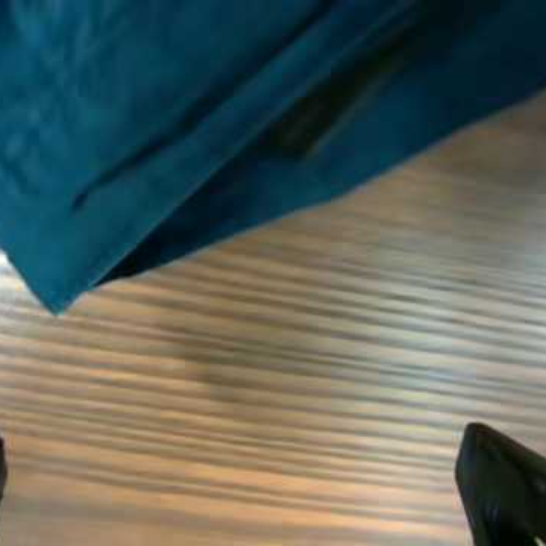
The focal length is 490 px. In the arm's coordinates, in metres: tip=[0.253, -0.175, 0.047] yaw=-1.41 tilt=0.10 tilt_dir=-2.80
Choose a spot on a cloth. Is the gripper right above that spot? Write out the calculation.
Cloth: at (76, 112)
Going straight down, the gripper lands at: (228, 283)
Offset right in the picture ≈ -0.038 m
Offset up in the picture ≈ 0.050 m
Picture right, in the arm's axes = (cos(yaw), sin(yaw)) = (cos(-1.41), sin(-1.41)) = (0.160, -0.987)
Picture up, in the arm's axes = (-sin(yaw), cos(yaw)) = (0.987, 0.160)
Move = offset right * picture right + offset up * picture up = -0.038 * (0.160, -0.987) + 0.050 * (0.987, 0.160) = (0.043, 0.046) m
New position = tip + move = (0.253, -0.175) + (0.043, 0.046) = (0.296, -0.129) m
Length of the move = sqrt(0.043^2 + 0.046^2) = 0.063 m
Lined up (within 0.02 m)? 0.063 >= 0.02, so no
